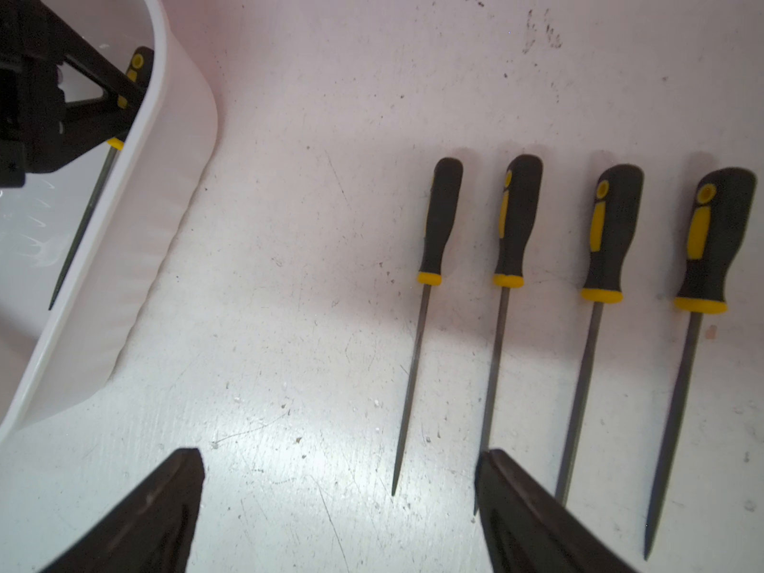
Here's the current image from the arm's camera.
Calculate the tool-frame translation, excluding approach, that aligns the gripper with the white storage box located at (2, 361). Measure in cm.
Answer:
left by 24.3 centimetres, down by 5.7 centimetres
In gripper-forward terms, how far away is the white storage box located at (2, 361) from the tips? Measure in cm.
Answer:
around 11.5 centimetres
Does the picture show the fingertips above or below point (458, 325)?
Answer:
below
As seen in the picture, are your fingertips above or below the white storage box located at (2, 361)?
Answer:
below
